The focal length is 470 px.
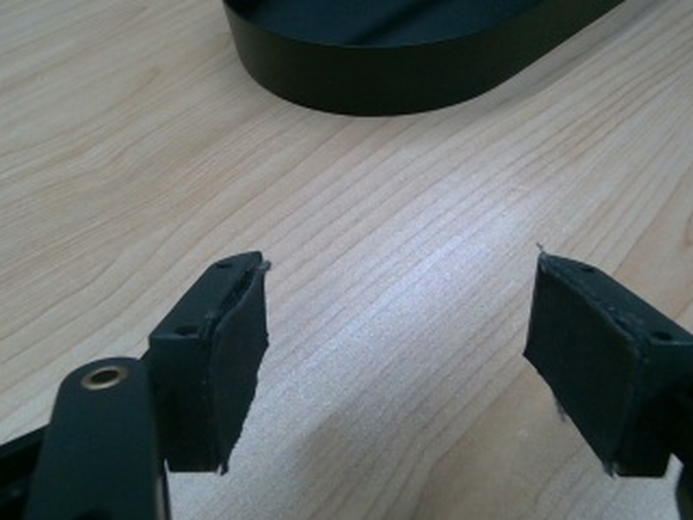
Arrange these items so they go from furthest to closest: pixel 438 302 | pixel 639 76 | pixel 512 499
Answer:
pixel 639 76, pixel 438 302, pixel 512 499

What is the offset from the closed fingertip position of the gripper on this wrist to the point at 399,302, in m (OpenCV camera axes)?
(0.005, 0.005, 0.031)

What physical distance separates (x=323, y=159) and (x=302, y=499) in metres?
0.119

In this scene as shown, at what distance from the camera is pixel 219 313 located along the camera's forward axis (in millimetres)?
77

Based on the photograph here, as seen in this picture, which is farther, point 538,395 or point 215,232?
point 215,232

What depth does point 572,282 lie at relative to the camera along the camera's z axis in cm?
8.5

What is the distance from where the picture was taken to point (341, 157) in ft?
0.597

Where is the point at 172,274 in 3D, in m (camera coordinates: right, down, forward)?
(-0.058, 0.005, 0.158)

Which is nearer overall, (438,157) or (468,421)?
(468,421)

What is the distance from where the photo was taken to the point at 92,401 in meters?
0.062

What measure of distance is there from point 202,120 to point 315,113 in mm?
49

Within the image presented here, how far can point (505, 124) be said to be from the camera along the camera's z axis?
18.4cm

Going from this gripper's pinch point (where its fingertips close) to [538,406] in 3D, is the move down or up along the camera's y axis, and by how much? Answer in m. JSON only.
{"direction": "down", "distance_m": 0.031}

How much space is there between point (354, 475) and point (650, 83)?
0.191 metres

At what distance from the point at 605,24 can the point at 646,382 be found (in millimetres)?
210

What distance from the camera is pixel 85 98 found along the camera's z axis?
22.0cm

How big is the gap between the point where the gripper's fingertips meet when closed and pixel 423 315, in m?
0.031

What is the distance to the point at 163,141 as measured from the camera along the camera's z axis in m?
0.197

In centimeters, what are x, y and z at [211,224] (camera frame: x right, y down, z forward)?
(-4.8, -1.3, 16.9)

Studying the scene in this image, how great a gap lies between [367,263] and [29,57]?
223mm

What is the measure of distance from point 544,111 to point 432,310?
4.01 inches

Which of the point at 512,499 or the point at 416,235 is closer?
the point at 512,499

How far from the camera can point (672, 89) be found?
18.6 centimetres

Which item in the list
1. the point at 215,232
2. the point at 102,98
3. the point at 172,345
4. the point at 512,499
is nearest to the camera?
the point at 172,345

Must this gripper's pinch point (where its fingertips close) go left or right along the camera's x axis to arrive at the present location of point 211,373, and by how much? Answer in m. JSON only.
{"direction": "left", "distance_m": 0.031}

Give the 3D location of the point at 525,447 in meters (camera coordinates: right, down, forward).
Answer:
(0.045, 0.047, 0.117)

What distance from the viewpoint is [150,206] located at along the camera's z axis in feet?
0.580
